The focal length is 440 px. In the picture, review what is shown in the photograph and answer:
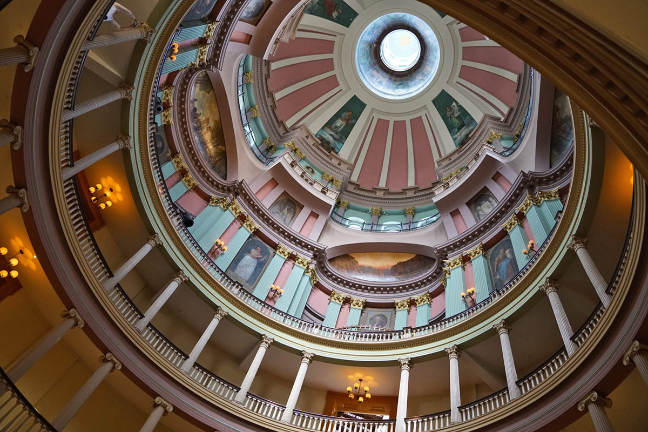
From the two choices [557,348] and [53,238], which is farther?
[557,348]

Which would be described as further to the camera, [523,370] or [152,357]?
[523,370]

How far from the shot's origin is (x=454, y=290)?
21625 mm

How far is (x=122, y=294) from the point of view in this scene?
604 inches

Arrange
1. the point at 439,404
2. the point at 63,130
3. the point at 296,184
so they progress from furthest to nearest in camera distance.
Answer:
the point at 296,184
the point at 439,404
the point at 63,130

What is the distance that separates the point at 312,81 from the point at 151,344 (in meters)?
25.9

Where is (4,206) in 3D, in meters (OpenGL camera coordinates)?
(-7.95, 0.25, -10.88)

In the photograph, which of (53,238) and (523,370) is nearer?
(53,238)

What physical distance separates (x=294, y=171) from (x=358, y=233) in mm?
5864

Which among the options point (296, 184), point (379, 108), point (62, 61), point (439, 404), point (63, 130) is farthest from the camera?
point (379, 108)

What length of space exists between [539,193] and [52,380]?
846 inches

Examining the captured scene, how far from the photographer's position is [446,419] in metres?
14.7

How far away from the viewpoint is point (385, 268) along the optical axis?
2755 cm

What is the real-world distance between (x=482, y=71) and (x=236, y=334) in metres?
26.4

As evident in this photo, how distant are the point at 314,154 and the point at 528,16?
26616 millimetres

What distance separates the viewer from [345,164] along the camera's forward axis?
112 feet

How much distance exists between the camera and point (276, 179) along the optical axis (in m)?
28.5

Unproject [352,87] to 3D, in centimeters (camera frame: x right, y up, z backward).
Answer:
(245, 1092, -3712)

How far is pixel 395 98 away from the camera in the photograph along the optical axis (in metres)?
37.1

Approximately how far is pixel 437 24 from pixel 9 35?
30606 mm

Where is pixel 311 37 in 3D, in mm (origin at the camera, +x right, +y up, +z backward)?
(-996, 14013, -34375)

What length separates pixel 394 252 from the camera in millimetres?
28047

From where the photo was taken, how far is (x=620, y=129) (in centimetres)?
658
